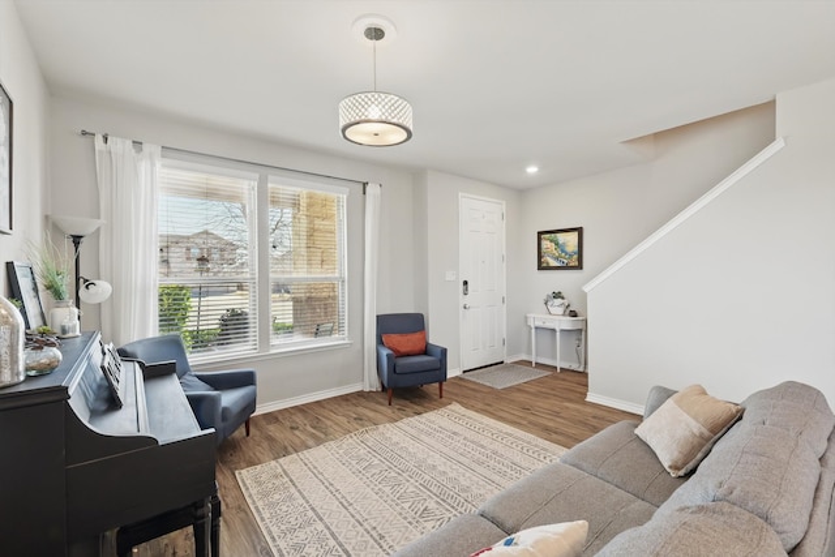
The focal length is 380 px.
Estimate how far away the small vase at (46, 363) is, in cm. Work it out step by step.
Edge pixels: (24, 360), (62, 360)
Physical size ≈ 12.2 cm
Apparent size = 62 - 24 = 38 px
Depth = focal length × physical size / apparent size = 380 × 12.2 / 38 = 122.0 cm
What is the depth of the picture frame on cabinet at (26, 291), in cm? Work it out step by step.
Edge pixels: (16, 261), (32, 330)
Physical size ≈ 34.0 cm
Apparent size = √((32 - 16)² + (330 - 261)²) = 71 px
Depth = focal length × physical size / apparent size = 380 × 34.0 / 71 = 182.0 cm
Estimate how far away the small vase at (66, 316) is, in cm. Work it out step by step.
Edge pixels: (64, 300), (64, 337)
Physical size ≈ 18.9 cm
Apparent size = 337 - 300 = 37 px
Depth = focal length × physical size / apparent size = 380 × 18.9 / 37 = 194.1 cm
